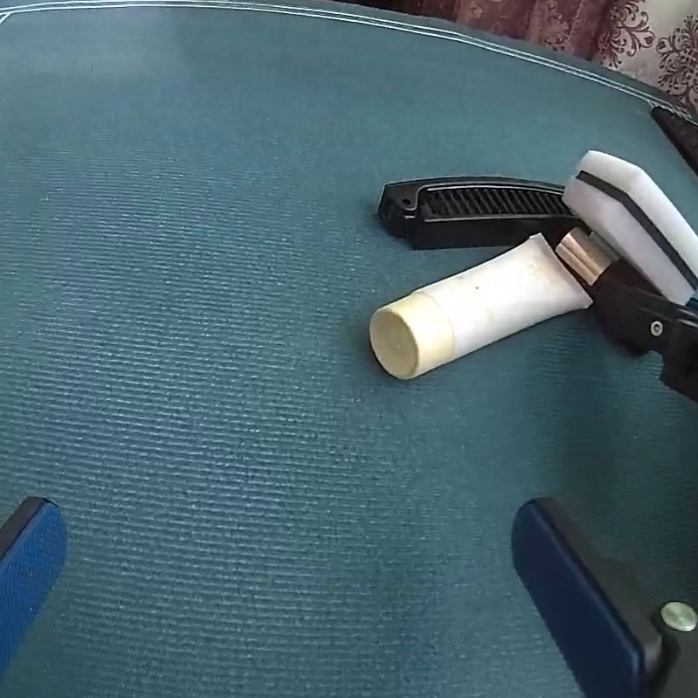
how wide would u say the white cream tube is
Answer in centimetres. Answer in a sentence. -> The real width of the white cream tube is roughly 2.5cm.
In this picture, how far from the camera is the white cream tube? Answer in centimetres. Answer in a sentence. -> The white cream tube lies at roughly 18.0cm from the camera.
